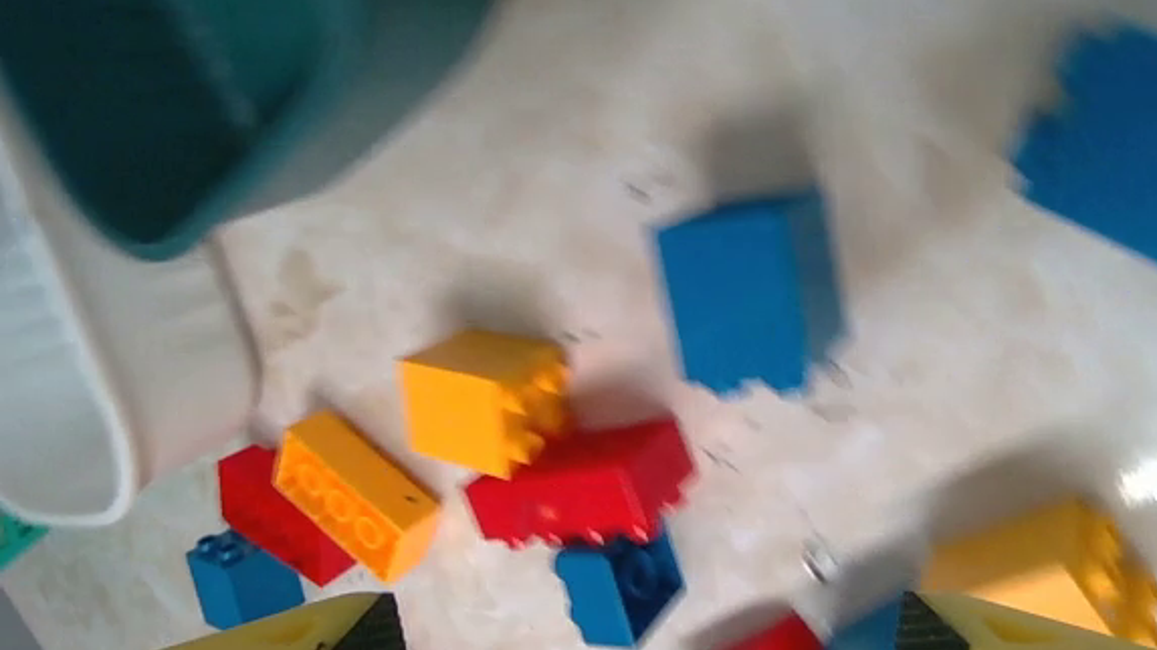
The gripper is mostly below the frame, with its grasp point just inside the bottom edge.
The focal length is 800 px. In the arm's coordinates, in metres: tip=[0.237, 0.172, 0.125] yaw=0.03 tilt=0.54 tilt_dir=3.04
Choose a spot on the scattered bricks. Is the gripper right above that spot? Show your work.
Scattered bricks: pixel (586, 481)
Going straight down, the gripper lands at: (903, 316)
Error right in the picture ≈ -0.071 m
Error up in the picture ≈ -0.051 m
Picture right, in the arm's axes = (cos(yaw), sin(yaw)) = (cos(0.03), sin(0.03)) = (1.000, 0.030)
Picture up, in the arm's axes = (-sin(yaw), cos(yaw)) = (-0.030, 1.000)
Move = error right * picture right + error up * picture up = -0.071 * (1.000, 0.030) + (-0.051) * (-0.030, 1.000) = (-0.069, -0.053) m
Goal = tip + move = (0.237, 0.172) + (-0.069, -0.053) = (0.168, 0.119) m
Length of the move = sqrt((-0.069)^2 + (-0.053)^2) = 0.087 m
Lined up (within 0.02 m)? 0.087 >= 0.02, so no
